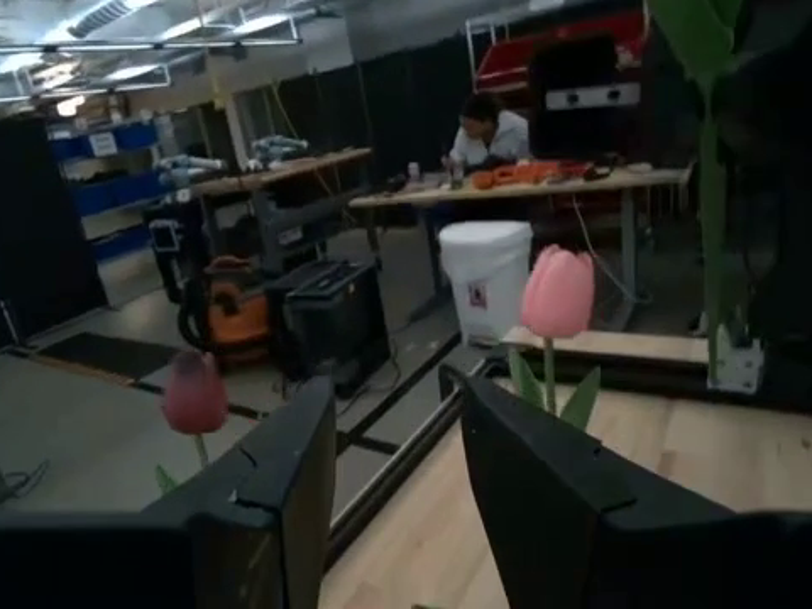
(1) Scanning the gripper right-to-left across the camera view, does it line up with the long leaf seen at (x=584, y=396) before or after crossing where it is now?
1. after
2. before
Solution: 2. before
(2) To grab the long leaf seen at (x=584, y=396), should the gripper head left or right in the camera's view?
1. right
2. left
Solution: 1. right
